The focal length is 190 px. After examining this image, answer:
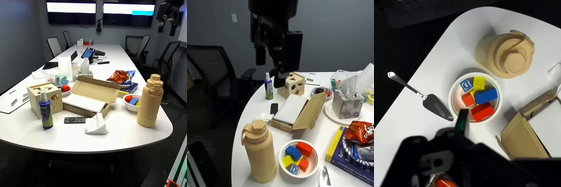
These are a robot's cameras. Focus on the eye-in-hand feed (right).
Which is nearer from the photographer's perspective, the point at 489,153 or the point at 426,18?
the point at 489,153

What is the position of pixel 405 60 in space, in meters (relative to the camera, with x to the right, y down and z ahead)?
(-0.407, -0.220, 1.293)

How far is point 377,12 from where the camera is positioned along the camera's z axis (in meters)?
1.214

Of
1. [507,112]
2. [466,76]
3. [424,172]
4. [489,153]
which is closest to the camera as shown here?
[489,153]

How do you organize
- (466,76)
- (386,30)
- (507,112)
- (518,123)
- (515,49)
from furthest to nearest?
(386,30) > (507,112) > (518,123) > (466,76) > (515,49)

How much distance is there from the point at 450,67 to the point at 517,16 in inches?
9.82

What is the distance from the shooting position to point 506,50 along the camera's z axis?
340mm

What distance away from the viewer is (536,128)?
1.927 ft

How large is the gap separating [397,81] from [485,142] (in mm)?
338

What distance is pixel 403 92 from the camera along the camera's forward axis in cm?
57.6

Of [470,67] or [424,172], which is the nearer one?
[424,172]

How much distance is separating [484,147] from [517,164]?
0.062 feet

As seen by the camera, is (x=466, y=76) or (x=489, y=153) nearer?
(x=489, y=153)

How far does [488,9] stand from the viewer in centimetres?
54.3

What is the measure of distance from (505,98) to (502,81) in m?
0.058

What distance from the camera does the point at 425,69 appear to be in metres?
0.566

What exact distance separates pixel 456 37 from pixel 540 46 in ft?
0.857

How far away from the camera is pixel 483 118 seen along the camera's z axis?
54.8 cm

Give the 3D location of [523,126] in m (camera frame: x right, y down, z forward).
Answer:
(0.174, 0.102, 0.582)

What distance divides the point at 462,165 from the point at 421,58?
4.163 feet

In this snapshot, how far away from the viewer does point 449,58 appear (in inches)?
22.22

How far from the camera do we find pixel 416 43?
127.3 centimetres

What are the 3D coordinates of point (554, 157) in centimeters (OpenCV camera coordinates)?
(28.9, 21.3, 61.2)
